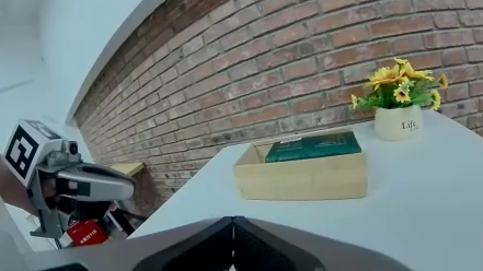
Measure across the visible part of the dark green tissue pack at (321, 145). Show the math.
True span ≈ 15.1 cm
Opposite edges: (269, 151), (357, 142)
Span in pixels = √((357 − 269)² + (151 − 142)²) = 88 px
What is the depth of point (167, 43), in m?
0.662
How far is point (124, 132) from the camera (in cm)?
110.3
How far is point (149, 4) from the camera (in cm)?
51.9
